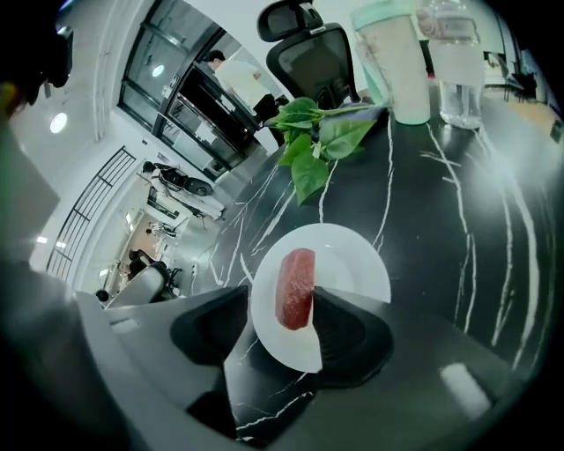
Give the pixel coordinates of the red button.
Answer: I can't see the red button here.
